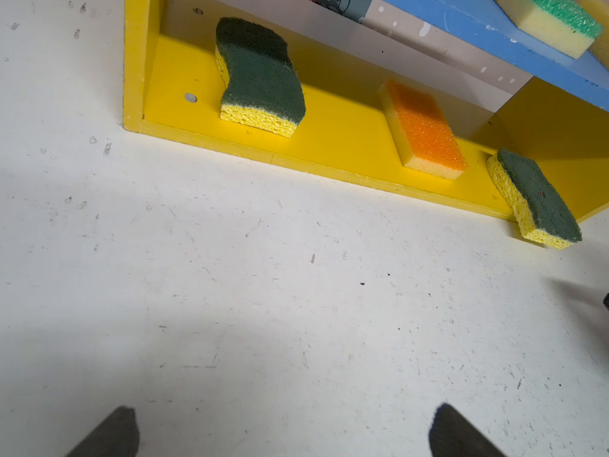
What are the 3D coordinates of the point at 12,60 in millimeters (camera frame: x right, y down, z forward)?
(-204, -110, 216)

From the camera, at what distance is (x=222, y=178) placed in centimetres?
24.4

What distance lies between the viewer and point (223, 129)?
25.4 centimetres

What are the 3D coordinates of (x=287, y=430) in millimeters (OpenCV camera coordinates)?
(-10, 101, 174)

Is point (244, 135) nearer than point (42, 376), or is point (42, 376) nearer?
point (42, 376)

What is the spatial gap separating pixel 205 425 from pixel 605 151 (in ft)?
1.621

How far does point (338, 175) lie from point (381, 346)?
0.458 ft

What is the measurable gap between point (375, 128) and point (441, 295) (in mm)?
170

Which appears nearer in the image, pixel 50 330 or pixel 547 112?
pixel 50 330

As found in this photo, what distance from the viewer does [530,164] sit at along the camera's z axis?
42.4 centimetres

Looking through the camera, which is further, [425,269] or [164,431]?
[425,269]

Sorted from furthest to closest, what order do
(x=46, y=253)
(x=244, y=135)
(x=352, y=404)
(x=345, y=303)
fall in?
1. (x=244, y=135)
2. (x=345, y=303)
3. (x=352, y=404)
4. (x=46, y=253)

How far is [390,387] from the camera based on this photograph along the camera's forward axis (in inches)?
8.52

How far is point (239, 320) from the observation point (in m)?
0.194

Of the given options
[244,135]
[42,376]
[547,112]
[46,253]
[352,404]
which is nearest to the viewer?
[42,376]

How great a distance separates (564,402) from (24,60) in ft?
1.572

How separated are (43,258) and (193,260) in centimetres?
7.7

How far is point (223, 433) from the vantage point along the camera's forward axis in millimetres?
160

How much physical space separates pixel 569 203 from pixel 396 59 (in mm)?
293

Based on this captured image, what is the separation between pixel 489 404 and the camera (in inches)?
9.66

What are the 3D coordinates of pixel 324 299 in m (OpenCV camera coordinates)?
(0.013, 0.046, 0.229)

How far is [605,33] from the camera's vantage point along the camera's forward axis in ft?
1.031

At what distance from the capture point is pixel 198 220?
0.217 m
